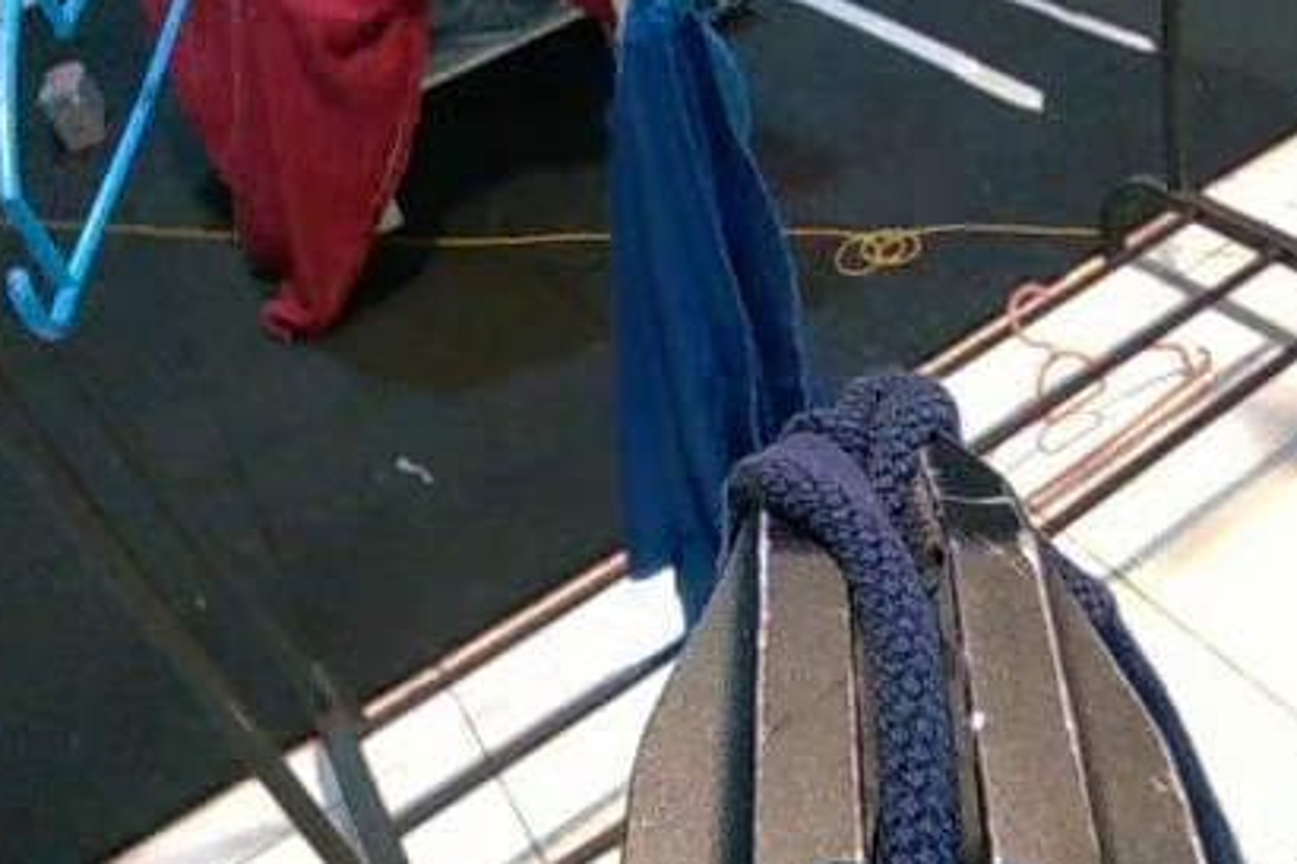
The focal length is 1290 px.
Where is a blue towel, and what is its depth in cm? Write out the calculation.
Pixel: (700, 302)
Edges: (616, 292), (796, 288)
Span in the image = sqrt((796 - 616)^2 + (292 - 288)^2) = 180 px
Real span: about 10.8 cm
Distance = focal length * real span / span in the image = 1290 * 10.8 / 180 = 77.4 cm
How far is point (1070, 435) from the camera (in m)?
1.310
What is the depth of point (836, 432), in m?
0.105
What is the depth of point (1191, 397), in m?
1.315
